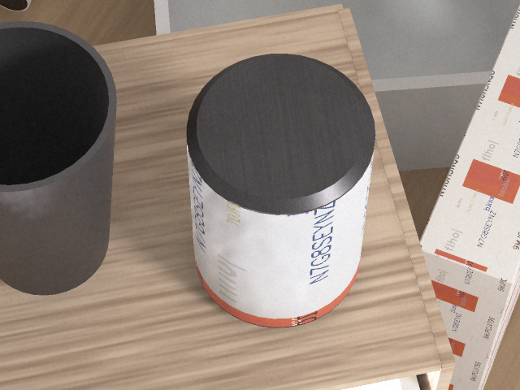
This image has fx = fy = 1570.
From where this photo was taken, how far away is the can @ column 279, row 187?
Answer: 59.6 centimetres
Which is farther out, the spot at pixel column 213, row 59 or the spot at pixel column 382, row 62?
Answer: the spot at pixel column 382, row 62
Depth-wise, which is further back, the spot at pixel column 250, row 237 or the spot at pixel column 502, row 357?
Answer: the spot at pixel column 502, row 357
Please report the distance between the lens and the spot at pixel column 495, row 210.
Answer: 89.9 centimetres
